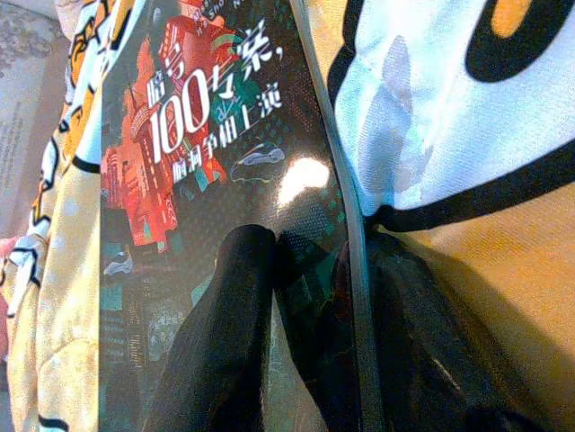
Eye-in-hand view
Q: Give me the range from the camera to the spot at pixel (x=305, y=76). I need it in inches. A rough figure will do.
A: 4 inches.
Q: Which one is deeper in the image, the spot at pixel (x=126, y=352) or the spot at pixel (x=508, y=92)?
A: The spot at pixel (x=126, y=352).
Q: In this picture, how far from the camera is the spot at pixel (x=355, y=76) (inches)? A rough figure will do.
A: 4 inches.
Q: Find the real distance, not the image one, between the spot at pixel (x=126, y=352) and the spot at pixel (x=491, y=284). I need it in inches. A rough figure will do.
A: 6 inches.
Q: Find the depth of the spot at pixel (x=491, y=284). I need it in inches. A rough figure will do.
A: 3 inches.
